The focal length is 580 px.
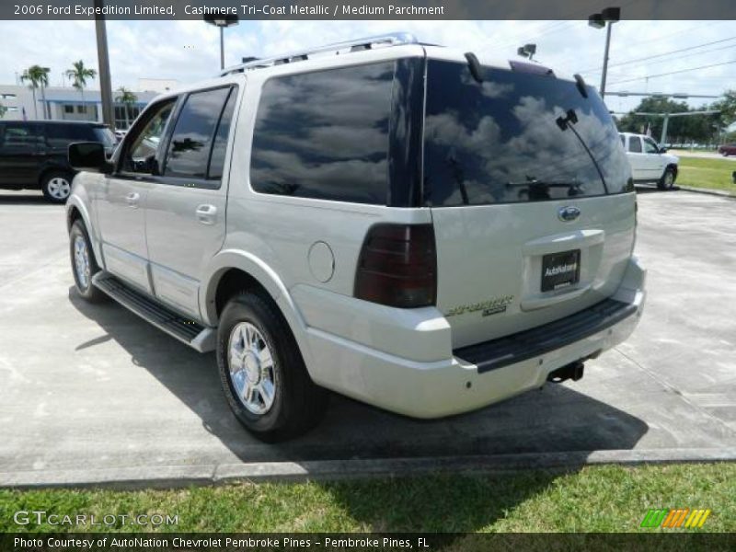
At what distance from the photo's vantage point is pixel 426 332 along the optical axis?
93.4 inches

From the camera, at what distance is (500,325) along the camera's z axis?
2779 mm

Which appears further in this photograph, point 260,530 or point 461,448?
point 461,448

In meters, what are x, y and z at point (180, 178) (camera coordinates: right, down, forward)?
(-1.23, -0.64, 3.79)

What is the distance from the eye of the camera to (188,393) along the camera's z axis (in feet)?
12.9

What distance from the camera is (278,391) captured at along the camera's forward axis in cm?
302

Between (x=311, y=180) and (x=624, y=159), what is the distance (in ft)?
6.59

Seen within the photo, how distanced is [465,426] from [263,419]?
48.5 inches

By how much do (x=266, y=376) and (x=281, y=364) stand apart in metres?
0.26

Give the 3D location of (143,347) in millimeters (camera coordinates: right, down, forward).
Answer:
(-1834, 581, 4715)

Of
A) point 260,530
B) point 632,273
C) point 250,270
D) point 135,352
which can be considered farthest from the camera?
point 135,352

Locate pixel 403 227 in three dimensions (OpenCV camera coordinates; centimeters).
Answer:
(15, -20, 238)

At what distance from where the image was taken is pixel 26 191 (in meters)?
16.4

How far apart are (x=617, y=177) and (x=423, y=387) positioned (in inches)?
74.5

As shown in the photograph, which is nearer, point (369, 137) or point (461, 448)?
point (369, 137)

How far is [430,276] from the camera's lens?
2.43 m

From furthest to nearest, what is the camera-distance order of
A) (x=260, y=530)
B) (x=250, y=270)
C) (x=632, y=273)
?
(x=632, y=273)
(x=250, y=270)
(x=260, y=530)

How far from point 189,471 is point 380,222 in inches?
62.9

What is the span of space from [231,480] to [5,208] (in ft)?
41.7

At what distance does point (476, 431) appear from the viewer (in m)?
3.48

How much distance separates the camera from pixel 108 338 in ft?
16.1

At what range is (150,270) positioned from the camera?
4.23 meters
